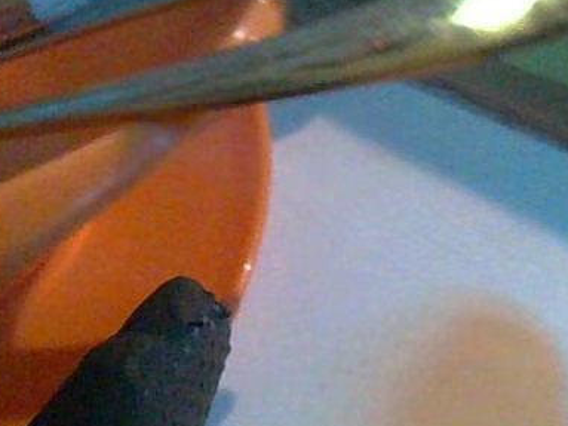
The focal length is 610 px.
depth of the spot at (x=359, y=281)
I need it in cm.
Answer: 13.3
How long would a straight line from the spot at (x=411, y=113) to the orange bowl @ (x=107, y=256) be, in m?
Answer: 0.093
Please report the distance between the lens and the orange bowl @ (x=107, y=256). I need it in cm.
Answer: 13.8
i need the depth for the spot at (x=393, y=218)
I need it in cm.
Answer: 14.6
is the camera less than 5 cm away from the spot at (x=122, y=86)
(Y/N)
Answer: N
